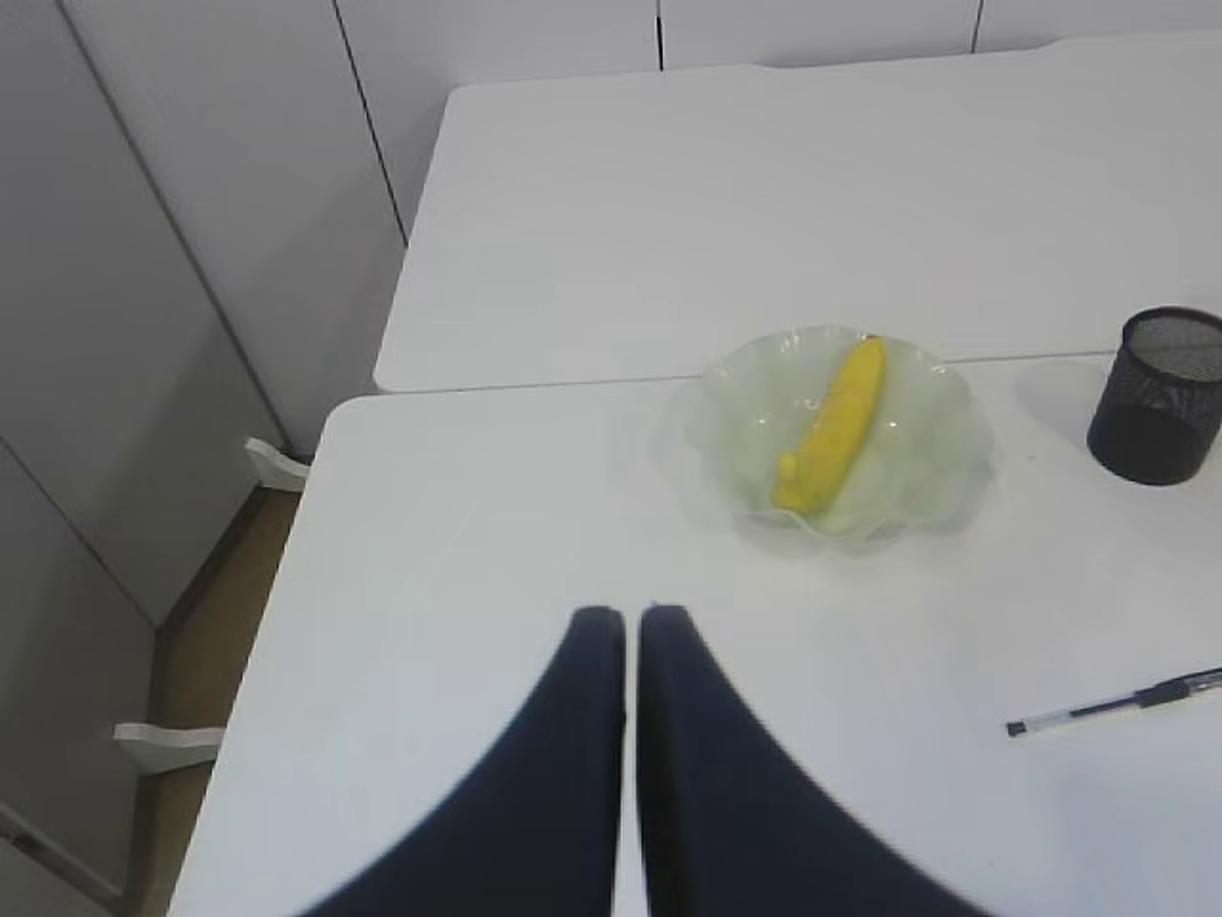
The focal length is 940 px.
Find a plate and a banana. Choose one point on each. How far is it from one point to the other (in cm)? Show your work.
Plate: at (745, 440), depth ≈ 73.8 cm
Banana: at (831, 425), depth ≈ 70.1 cm
Gap across the image ≈ 6.0 cm
Depth gap = 73.8 − 70.1 = 3.7 cm
Straight-line distance = √(gap across the image² + depth gap²) = √(6.0² + 3.7²) = 7.0 cm
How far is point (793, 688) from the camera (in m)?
0.602
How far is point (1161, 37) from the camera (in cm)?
117.7
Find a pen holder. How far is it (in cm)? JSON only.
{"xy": [1159, 398], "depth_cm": 64.5}
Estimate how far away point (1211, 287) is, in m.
0.841
